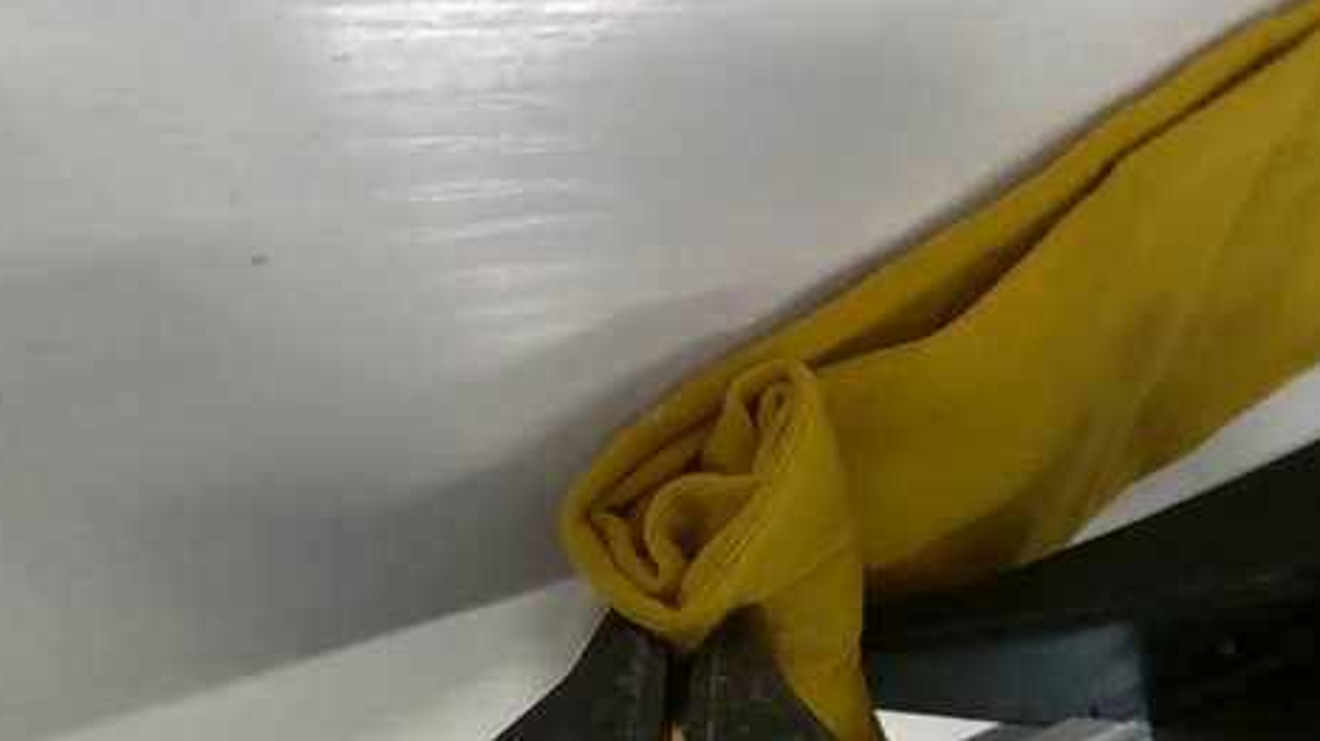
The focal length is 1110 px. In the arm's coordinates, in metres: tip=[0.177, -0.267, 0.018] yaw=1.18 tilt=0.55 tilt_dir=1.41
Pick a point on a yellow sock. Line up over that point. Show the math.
Yellow sock: at (937, 428)
Spot straight below the gripper: (651, 555)
Error right in the picture ≈ 0.041 m
Error up in the picture ≈ 0.013 m
Picture right, in the arm's axes = (cos(yaw), sin(yaw)) = (cos(1.18), sin(1.18)) = (0.381, 0.925)
Picture up, in the arm's axes = (-sin(yaw), cos(yaw)) = (-0.925, 0.381)
Move = error right * picture right + error up * picture up = 0.041 * (0.381, 0.925) + 0.013 * (-0.925, 0.381) = (0.004, 0.043) m
Goal = tip + move = (0.177, -0.267) + (0.004, 0.043) = (0.181, -0.224) m
Length of the move = sqrt(0.004^2 + 0.043^2) = 0.043 m
Lined up to begin with (within 0.02 m)? 0.043 >= 0.02, so no
